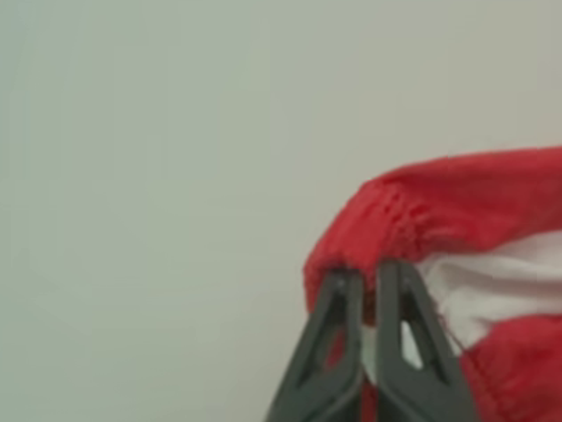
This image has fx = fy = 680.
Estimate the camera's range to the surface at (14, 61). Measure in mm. 275 millimetres
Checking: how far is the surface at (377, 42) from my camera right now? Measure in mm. 281 millimetres
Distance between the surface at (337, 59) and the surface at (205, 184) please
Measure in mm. 76 millimetres
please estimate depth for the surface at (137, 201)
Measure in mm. 268 millimetres
